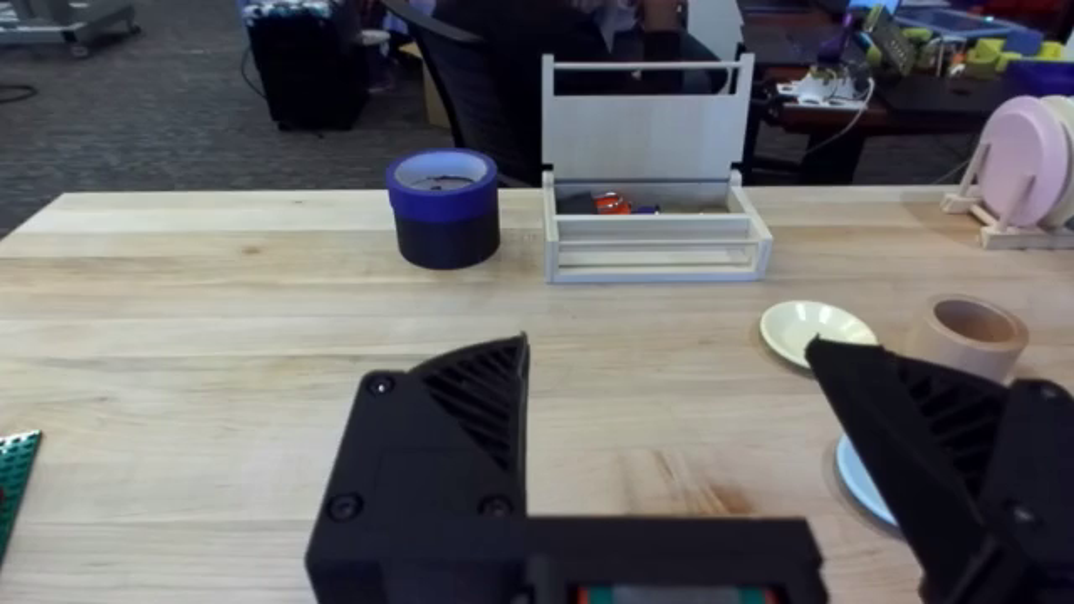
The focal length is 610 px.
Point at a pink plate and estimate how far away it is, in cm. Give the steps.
Location: (1024, 135)
Endpoints: (1021, 226), (1027, 98)
Span in pixels = sqrt((1027 - 1021)^2 + (226 - 98)^2) = 128 px
Physical span: about 11.0 cm
Depth = focal length * physical span / span in pixels = 610 * 11.0 / 128 = 52.4 cm
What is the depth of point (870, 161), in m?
2.527
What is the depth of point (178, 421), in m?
0.398
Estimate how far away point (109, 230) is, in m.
0.600
